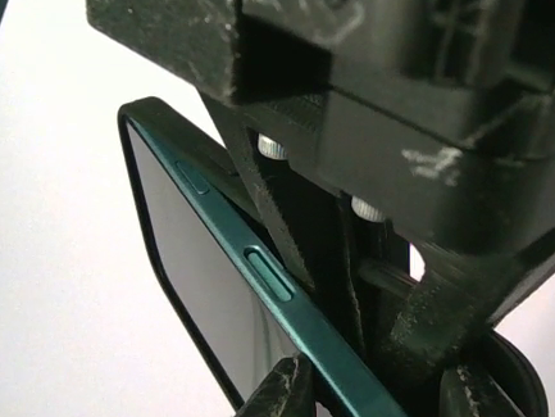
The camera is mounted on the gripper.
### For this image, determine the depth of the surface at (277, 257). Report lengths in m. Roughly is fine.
0.12 metres

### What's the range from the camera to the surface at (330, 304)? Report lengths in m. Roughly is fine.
0.11 metres

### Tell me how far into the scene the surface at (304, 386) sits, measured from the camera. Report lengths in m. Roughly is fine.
0.08 metres

